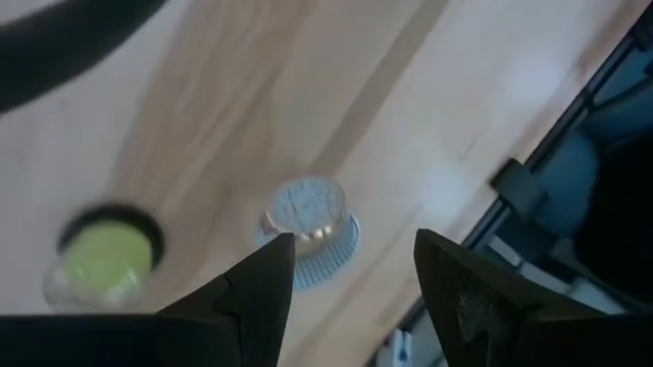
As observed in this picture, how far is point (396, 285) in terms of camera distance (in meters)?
0.263

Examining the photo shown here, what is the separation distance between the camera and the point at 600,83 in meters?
0.240

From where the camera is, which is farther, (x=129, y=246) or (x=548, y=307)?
(x=129, y=246)

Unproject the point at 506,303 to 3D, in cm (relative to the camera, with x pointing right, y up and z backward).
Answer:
(3.3, -2.2, -6.1)

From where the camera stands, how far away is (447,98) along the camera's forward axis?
8.13 inches

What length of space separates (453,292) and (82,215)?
17.5cm

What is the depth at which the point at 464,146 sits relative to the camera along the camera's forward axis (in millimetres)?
227

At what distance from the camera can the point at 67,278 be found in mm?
150

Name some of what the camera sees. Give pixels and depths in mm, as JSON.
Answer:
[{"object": "worktop", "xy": [305, 102], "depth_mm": 178}]

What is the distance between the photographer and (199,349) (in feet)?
0.141

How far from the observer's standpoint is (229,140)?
17.2 centimetres

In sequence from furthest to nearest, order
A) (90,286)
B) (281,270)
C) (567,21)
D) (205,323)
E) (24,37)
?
(567,21), (90,286), (24,37), (281,270), (205,323)

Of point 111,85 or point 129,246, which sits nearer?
point 111,85

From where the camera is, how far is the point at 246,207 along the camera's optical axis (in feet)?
0.629

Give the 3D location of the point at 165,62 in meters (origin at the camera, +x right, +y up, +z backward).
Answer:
(-0.074, 0.056, -0.149)

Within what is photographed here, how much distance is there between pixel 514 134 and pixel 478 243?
0.297 feet

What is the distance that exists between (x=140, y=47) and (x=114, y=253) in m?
0.098

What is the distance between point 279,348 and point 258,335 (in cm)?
2.0
